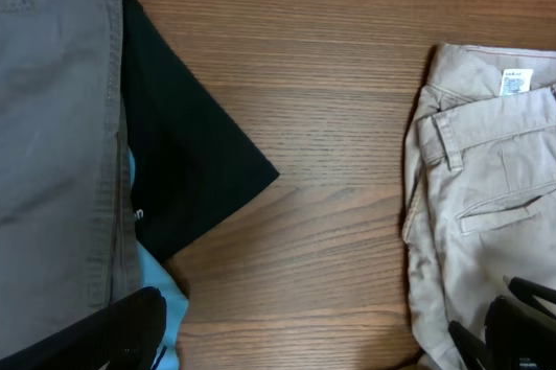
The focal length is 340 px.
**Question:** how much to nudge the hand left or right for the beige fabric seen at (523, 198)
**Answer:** Right: 20 cm.

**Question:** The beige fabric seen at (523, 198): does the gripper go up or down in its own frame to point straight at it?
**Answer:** Down.

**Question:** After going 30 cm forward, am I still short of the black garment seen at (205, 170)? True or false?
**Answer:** False.

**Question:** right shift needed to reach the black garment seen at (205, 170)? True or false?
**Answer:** False.

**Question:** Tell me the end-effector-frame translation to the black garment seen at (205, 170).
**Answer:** Left: 11 cm, down: 4 cm and forward: 20 cm.

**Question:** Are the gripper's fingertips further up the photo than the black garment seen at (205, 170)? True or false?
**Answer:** False.

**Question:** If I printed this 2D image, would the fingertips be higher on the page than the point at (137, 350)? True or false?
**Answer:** True.

